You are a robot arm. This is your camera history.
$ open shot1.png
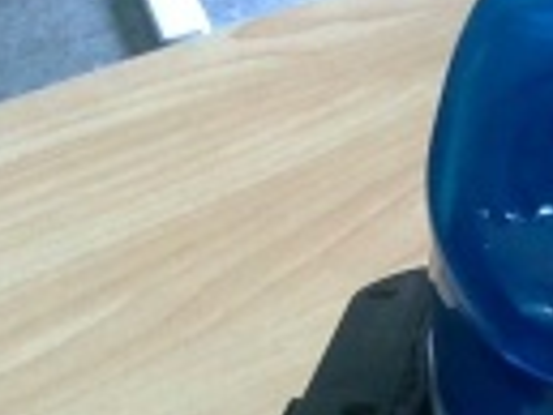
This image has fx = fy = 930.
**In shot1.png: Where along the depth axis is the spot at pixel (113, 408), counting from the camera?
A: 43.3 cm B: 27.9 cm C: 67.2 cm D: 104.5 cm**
B

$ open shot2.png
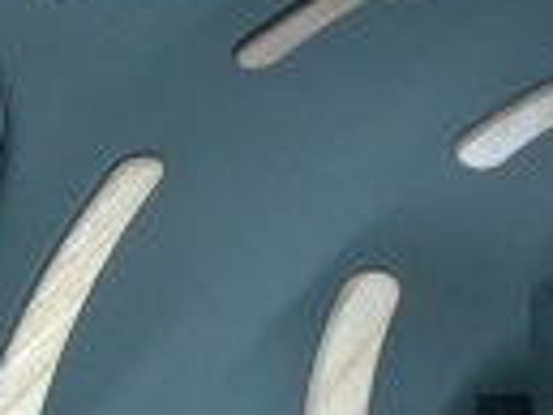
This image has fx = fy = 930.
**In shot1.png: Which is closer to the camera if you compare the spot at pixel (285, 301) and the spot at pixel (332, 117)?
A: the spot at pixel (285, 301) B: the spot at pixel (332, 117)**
A

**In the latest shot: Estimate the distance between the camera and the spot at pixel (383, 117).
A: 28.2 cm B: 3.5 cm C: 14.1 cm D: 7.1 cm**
C

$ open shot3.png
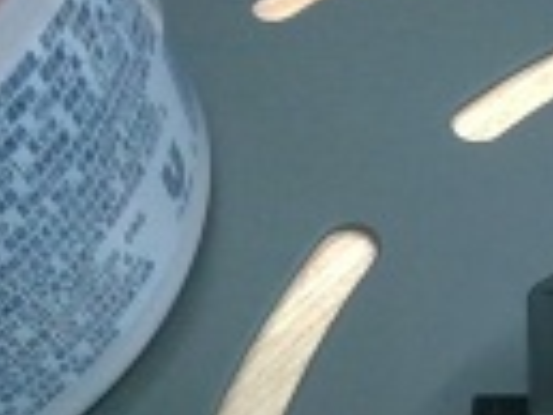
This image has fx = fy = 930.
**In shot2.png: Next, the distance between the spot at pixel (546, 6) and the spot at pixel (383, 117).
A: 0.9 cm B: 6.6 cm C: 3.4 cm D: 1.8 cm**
C

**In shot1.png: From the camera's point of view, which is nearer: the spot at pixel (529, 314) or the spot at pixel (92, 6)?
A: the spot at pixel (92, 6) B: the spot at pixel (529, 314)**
B

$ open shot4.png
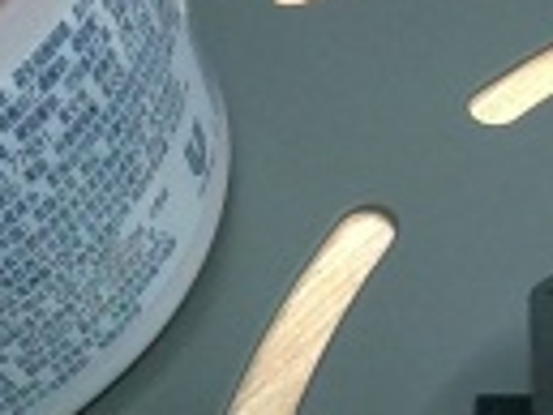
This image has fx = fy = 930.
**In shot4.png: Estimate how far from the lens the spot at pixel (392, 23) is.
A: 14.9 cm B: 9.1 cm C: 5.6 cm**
A

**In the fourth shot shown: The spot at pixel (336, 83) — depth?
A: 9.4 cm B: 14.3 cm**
B

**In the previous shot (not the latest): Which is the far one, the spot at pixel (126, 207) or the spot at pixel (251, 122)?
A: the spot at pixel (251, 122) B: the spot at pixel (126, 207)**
A

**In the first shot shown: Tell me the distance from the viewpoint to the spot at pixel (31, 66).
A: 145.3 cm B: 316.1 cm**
A

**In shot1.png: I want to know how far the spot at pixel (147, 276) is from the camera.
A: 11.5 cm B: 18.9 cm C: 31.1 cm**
C

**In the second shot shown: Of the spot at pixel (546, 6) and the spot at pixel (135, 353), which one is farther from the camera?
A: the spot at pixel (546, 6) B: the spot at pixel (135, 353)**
A

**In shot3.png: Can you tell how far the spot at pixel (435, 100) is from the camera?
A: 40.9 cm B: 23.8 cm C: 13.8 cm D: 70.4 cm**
C

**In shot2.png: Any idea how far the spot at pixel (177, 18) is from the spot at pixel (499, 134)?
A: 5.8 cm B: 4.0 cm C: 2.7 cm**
A

